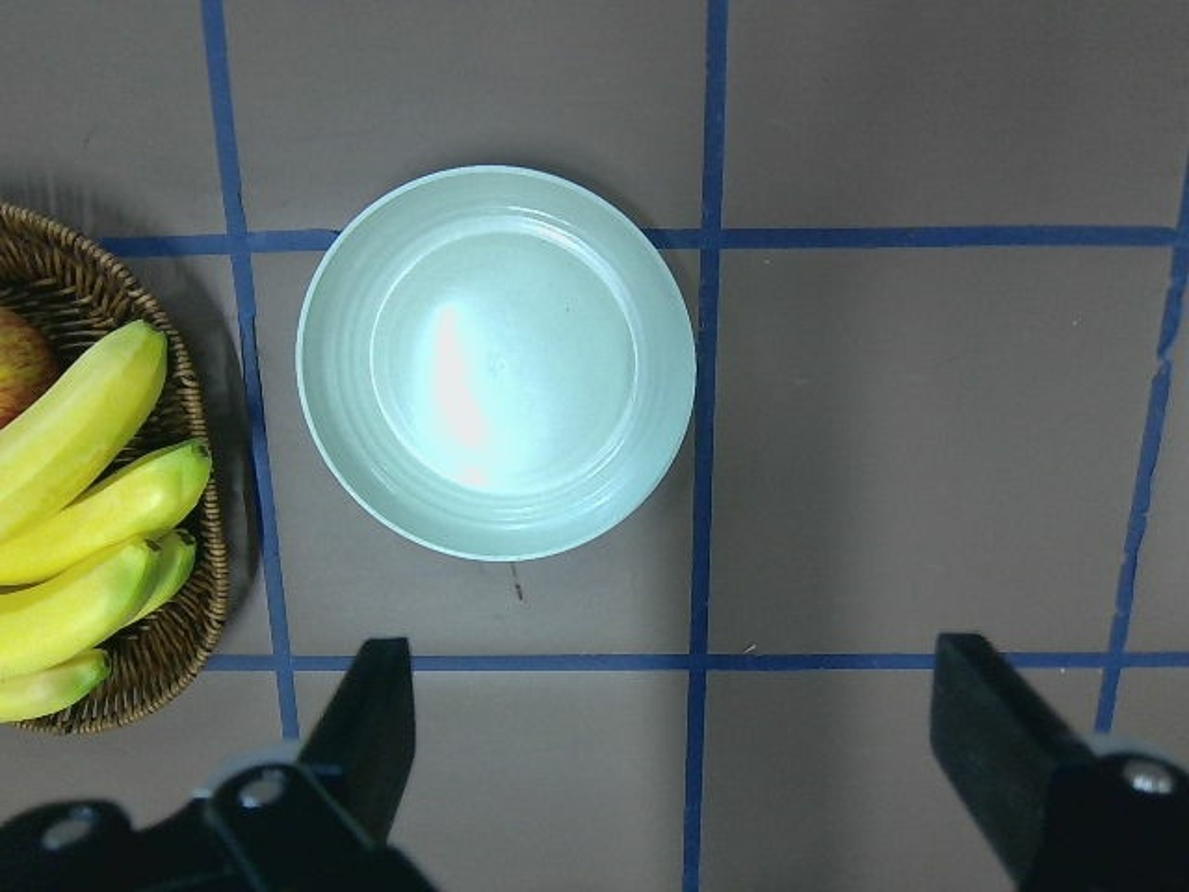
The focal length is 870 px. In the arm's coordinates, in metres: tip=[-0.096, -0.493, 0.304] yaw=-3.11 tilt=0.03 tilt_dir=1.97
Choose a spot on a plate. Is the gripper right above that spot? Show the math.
Plate: pixel (496, 339)
Going straight down, the gripper lands at: (637, 382)
Offset right in the picture: about -0.072 m
Offset up in the picture: about 0.023 m
Picture right, in the arm's axes = (cos(yaw), sin(yaw)) = (cos(-3.11), sin(-3.11)) = (-1.000, -0.032)
Picture up, in the arm's axes = (-sin(yaw), cos(yaw)) = (0.032, -1.000)
Move = offset right * picture right + offset up * picture up = -0.072 * (-1.000, -0.032) + 0.023 * (0.032, -1.000) = (0.073, -0.021) m
New position = tip + move = (-0.096, -0.493) + (0.073, -0.021) = (-0.023, -0.514) m
Length of the move = sqrt(0.073^2 + (-0.021)^2) = 0.076 m
Lined up (within 0.02 m)? 0.076 >= 0.02, so no
